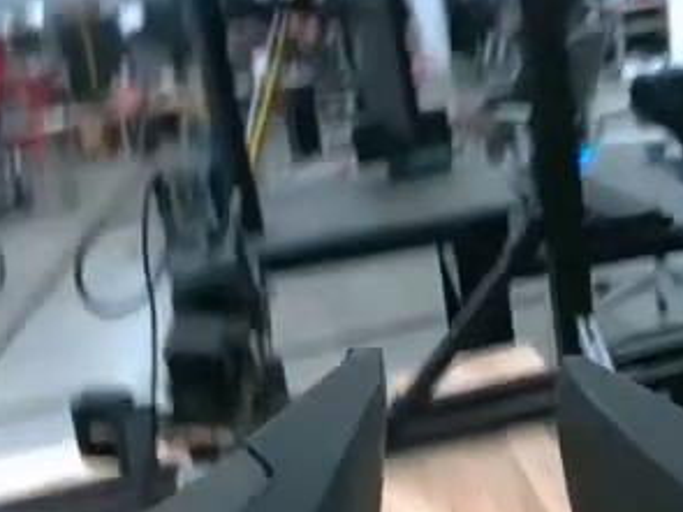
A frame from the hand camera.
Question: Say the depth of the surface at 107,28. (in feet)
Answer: Approximately 14.3 ft

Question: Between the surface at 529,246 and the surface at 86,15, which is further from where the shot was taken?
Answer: The surface at 86,15

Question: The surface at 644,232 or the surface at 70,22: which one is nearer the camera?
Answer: The surface at 644,232

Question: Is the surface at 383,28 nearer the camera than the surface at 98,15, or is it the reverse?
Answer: The surface at 383,28

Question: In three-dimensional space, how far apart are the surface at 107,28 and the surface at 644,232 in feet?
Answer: Approximately 12.8 ft

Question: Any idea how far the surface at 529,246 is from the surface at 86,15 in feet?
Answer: Approximately 13.6 ft

